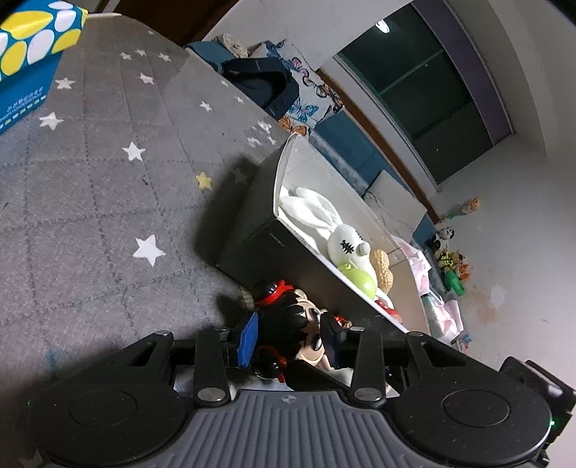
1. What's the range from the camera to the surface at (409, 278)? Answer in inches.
15.7 in
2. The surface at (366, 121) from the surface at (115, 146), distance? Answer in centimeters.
230.6 cm
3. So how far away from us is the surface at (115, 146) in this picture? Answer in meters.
0.178 m
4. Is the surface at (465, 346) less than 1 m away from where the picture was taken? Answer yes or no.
no
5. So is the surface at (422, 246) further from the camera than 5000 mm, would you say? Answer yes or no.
no
